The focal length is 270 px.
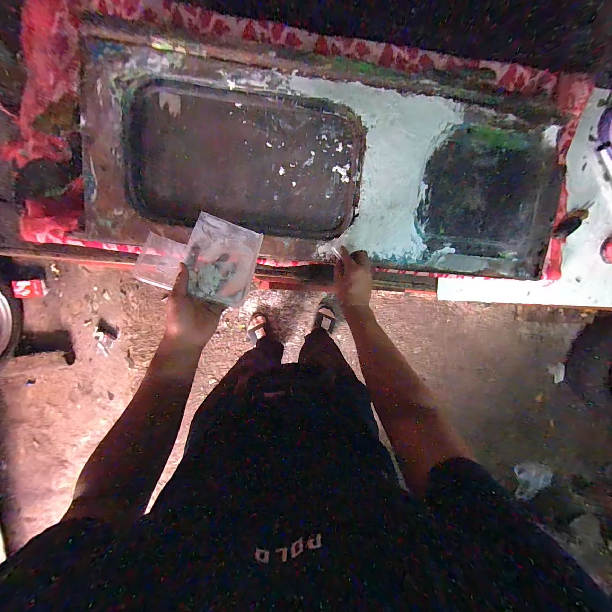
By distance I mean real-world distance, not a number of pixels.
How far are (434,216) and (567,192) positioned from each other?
44.0 centimetres

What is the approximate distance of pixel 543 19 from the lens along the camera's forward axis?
602 mm

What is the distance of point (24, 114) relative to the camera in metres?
0.531

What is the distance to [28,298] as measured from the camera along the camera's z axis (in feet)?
3.929

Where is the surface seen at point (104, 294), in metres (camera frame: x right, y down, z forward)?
(-0.943, -0.056, 1.253)

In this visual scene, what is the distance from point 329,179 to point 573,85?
23.87 inches

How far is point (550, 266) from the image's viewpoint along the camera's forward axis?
2.292ft

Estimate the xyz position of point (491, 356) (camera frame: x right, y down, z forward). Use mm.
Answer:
(1015, 273, 1464)

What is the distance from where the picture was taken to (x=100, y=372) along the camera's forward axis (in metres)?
1.306

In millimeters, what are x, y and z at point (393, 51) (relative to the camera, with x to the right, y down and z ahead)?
(198, -574, 605)

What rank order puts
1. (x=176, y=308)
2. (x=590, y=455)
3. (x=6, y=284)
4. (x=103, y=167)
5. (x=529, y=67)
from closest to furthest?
(x=176, y=308) < (x=103, y=167) < (x=529, y=67) < (x=6, y=284) < (x=590, y=455)

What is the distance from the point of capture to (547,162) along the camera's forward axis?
0.597 meters

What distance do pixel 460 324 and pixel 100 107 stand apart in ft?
5.139

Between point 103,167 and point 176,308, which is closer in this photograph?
point 176,308

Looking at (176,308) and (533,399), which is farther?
(533,399)

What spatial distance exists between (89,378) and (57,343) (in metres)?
0.212

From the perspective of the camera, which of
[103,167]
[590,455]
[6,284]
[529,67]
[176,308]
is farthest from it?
[590,455]

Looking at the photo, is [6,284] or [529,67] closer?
[529,67]

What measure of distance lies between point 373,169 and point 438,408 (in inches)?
51.91

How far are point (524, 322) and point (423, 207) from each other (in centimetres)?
124.8

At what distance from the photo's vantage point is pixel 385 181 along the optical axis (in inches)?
22.37

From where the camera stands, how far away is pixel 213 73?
49.7 centimetres

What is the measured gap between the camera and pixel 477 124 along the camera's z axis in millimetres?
567
